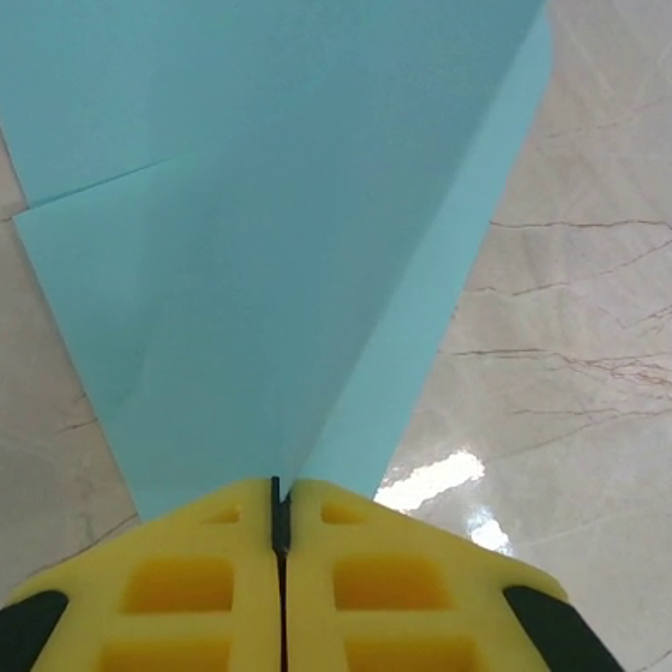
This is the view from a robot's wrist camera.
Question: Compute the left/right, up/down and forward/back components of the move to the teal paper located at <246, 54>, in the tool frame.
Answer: Left: 0.6 centimeters, then up: 5.5 centimeters, then forward: 4.4 centimeters

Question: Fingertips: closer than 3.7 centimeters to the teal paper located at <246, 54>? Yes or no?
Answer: No

